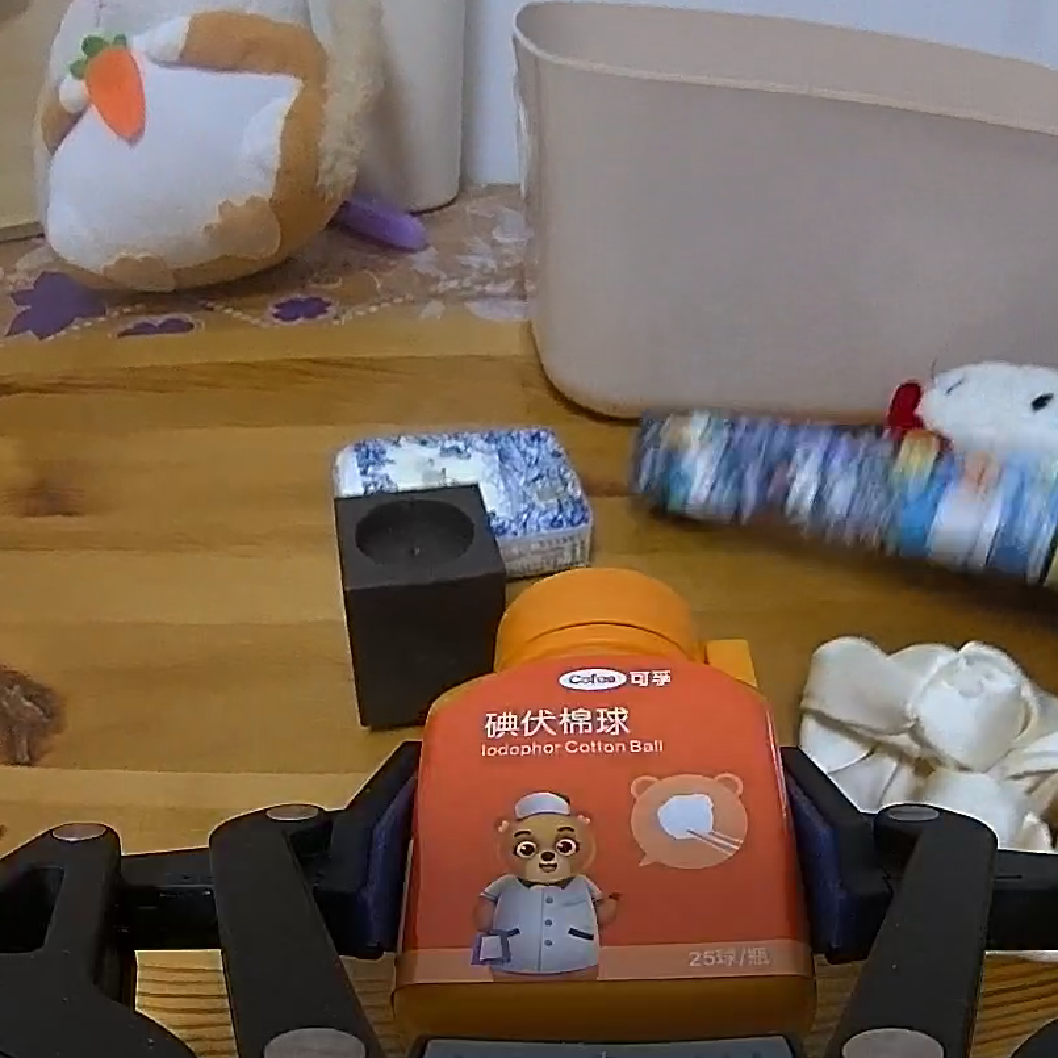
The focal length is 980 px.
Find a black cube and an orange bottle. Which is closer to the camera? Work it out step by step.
Black cube: pixel (421, 559), depth ≈ 19.8 cm
Orange bottle: pixel (603, 862), depth ≈ 11.0 cm
Compare the depths: 11.0 < 19.8
Closer to the camera: orange bottle
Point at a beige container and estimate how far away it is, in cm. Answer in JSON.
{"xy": [772, 216], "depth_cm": 27.0}
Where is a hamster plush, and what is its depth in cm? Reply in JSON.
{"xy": [216, 49], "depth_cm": 32.5}
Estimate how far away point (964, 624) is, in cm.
25.6
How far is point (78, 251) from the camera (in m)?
0.349
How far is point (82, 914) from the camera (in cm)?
7.5
